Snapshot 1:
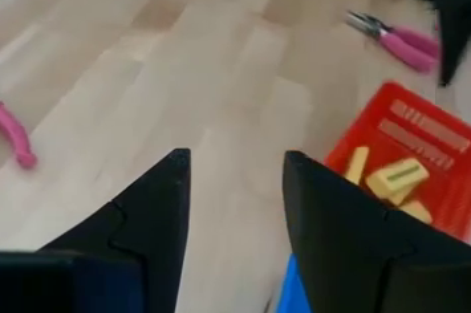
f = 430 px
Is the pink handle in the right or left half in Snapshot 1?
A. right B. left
B
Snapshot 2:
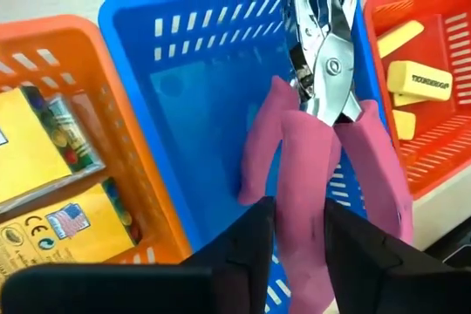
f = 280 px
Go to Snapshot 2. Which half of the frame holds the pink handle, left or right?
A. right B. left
A
